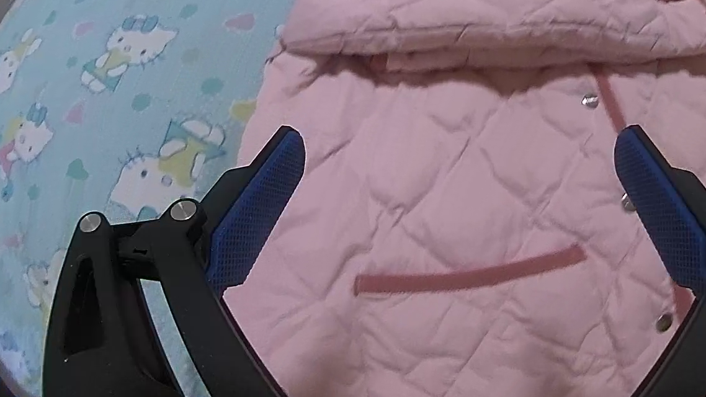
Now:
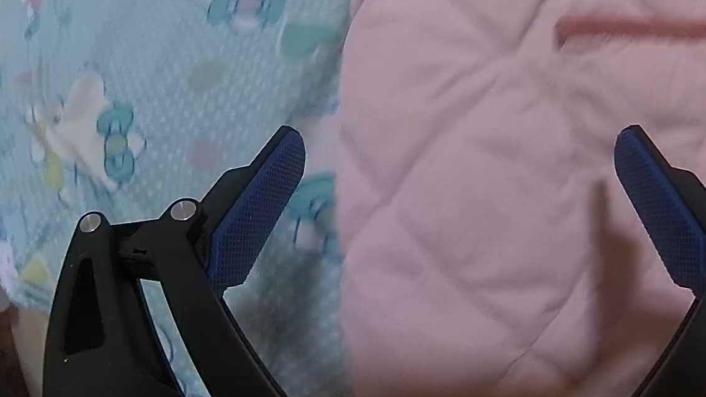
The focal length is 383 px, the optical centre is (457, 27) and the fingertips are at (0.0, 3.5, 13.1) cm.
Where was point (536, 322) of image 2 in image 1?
out of view
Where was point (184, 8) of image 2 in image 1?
[120, 213]
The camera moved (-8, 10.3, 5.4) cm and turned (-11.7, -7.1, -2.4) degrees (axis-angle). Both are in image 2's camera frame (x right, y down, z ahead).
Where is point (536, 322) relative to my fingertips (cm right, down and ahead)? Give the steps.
Match in image 1: out of view, so can't triangulate
Depth ≈ 9.3 cm
Right of the camera ≈ 2.5 cm
Down from the camera ≈ 9.4 cm
From the fingertips = (right, down, depth) - fingertips = (2.5, 9.4, 9.3) - (0.0, 3.5, 13.1) = (2.5, 5.9, -3.8) cm
Is that point where the fingertips would close? no
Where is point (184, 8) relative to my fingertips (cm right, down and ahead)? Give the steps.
Match in image 1: (120, 213)
Lens distortion: too large to triangulate
Depth ≈ 17.8 cm
Right of the camera ≈ -15.6 cm
Down from the camera ≈ -1.1 cm
From the fingertips = (right, down, depth) - fingertips = (-15.6, -1.1, 17.8) - (0.0, 3.5, 13.1) = (-15.6, -4.6, 4.7) cm
Is that point where the fingertips would close? no
